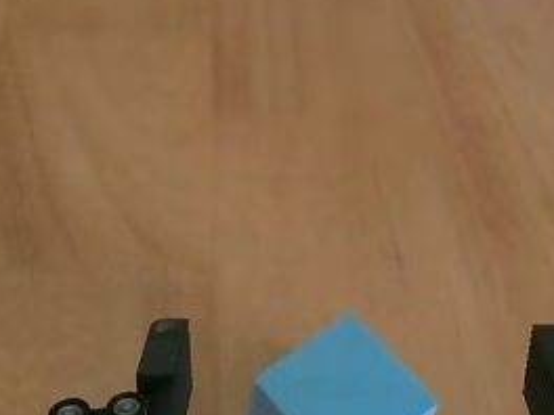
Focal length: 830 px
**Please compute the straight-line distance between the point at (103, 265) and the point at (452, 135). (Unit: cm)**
13.0cm

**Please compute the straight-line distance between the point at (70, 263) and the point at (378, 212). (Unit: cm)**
9.5cm

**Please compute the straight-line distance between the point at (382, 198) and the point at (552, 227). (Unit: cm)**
5.7cm

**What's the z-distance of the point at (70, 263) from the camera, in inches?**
9.4in

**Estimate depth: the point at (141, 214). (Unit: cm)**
25.3cm

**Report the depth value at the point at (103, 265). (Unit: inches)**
9.4in

